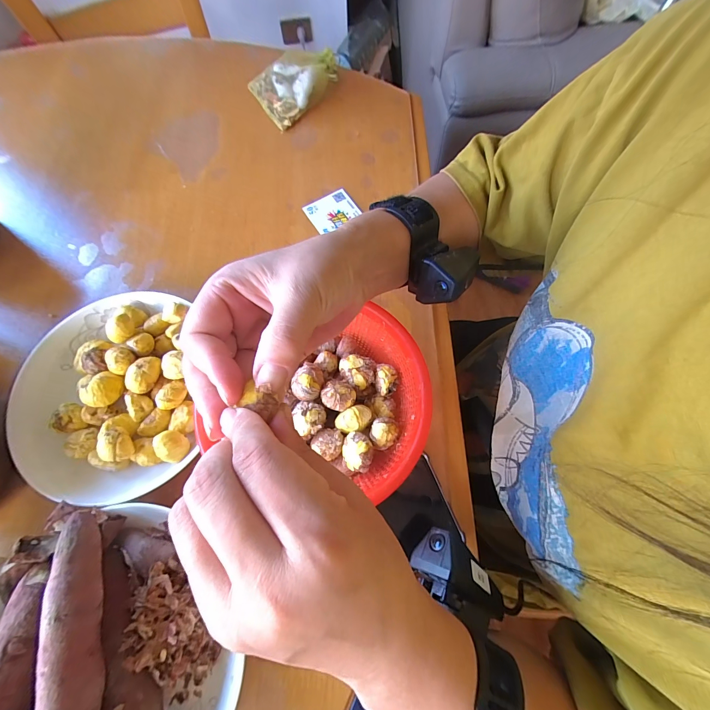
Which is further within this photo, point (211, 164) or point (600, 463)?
point (211, 164)

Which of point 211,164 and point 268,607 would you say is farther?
point 211,164

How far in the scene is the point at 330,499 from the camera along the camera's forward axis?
4.64 inches

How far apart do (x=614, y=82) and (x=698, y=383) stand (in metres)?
0.178

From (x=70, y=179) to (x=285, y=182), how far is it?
0.870 ft

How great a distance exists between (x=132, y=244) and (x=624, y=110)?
0.440 m

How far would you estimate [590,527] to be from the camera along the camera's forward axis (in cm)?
18.2

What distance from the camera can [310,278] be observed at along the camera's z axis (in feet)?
0.551

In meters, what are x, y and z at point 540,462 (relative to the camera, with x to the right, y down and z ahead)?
(0.128, 0.074, 0.219)

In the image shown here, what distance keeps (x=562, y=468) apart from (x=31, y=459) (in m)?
0.399

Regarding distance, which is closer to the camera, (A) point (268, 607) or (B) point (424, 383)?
(A) point (268, 607)

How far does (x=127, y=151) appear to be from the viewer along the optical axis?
0.400 meters

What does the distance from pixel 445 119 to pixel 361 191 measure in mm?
697

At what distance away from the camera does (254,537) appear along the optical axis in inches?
4.19

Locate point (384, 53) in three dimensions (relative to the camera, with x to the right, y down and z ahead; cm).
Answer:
(12.8, -129.5, 136.6)

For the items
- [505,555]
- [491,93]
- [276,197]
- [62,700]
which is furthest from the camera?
[491,93]

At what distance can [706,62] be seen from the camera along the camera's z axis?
148 mm

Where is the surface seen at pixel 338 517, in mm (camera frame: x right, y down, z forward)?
(-6, 59, 115)

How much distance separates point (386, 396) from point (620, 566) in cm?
16.6

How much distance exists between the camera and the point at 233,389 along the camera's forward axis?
153 mm

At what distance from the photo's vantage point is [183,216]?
36.9 centimetres

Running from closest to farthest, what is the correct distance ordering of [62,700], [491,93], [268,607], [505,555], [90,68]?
1. [268,607]
2. [62,700]
3. [505,555]
4. [90,68]
5. [491,93]

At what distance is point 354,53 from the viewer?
139.1 cm
